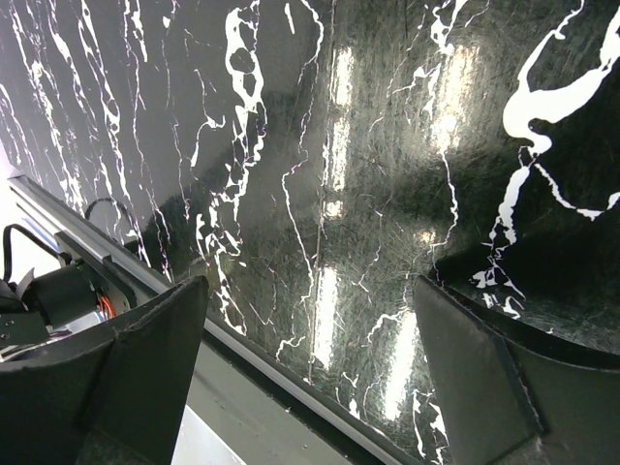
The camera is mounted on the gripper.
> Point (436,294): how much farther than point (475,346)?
3.0 cm
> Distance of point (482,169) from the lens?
12.3 cm
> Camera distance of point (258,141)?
18.9 cm
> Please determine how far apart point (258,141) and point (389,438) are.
17.3 cm
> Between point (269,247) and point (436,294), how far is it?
11.1 cm
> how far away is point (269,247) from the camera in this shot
21.4 cm
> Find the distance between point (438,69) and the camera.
12.1 cm
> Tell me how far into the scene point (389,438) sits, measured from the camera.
20.6 cm
